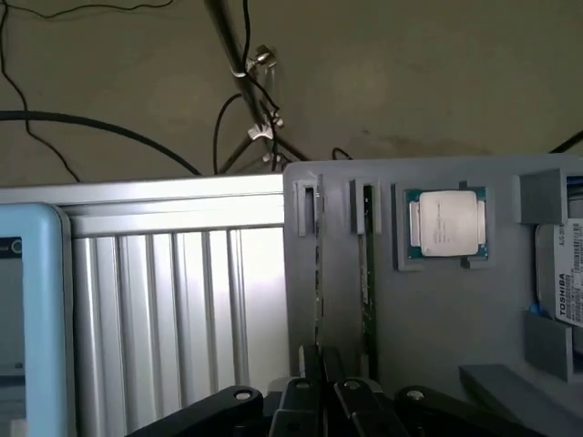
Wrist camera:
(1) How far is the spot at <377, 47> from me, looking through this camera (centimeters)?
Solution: 111.3
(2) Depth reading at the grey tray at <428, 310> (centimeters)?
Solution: 24.4
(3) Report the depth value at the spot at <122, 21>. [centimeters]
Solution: 111.3
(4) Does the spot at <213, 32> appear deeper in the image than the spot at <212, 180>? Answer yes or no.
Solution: yes
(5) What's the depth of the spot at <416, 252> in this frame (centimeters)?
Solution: 23.5
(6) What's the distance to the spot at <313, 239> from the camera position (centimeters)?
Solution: 24.3
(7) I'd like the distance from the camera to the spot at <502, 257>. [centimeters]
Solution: 24.4
